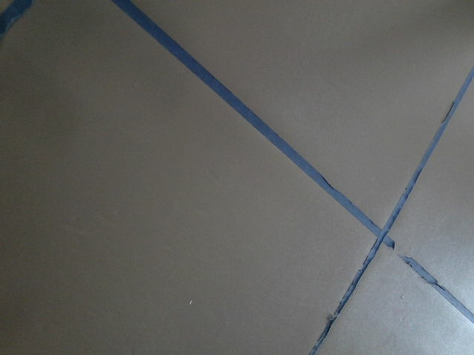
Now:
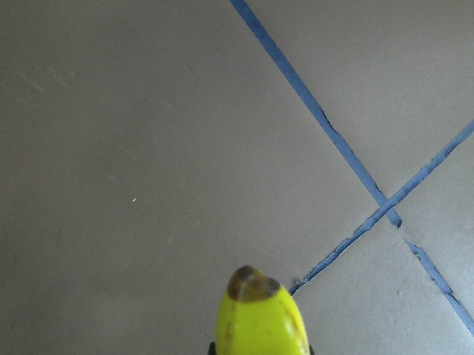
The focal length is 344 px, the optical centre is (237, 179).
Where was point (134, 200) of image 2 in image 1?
[191, 301]
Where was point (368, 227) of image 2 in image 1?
[372, 256]
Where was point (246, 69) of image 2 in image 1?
[259, 161]
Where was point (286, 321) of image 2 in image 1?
out of view
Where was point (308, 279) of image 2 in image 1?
[338, 313]
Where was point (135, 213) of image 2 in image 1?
[194, 312]
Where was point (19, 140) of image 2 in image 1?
[78, 286]
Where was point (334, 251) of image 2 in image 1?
[352, 284]
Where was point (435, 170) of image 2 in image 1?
[409, 195]
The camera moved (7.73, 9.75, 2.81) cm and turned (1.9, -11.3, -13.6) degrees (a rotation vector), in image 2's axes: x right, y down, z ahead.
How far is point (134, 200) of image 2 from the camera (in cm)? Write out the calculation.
In image 1: (191, 301)
Lens distortion: small
Corrected for the turn = (191, 301) rotated by (-1.9, 11.3, 13.6) degrees = (230, 306)
Disparity in y = 306 - 200 = 106 px
Pixels from centre = 306 - 179 = 127 px
Depth = (focal length * move down - pixels from centre * move ahead) / disparity = (344 * 9.75 - 127 * 2.81) / 106 = (3354 - 356.87) / 106 = 2997.13 / 106 = 28.3 cm
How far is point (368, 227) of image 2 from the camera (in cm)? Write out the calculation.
In image 1: (372, 256)
Lens distortion: small
Corrected for the turn = (372, 256) rotated by (-1.9, 11.3, 13.6) degrees = (432, 318)
Disparity in y = 318 - 227 = 91 px
Pixels from centre = 318 - 179 = 139 px
Depth = (focal length * move down - pixels from centre * move ahead) / disparity = (344 * 9.75 - 139 * 2.81) / 91 = (3354 - 390.59) / 91 = 2963.41 / 91 = 32.6 cm
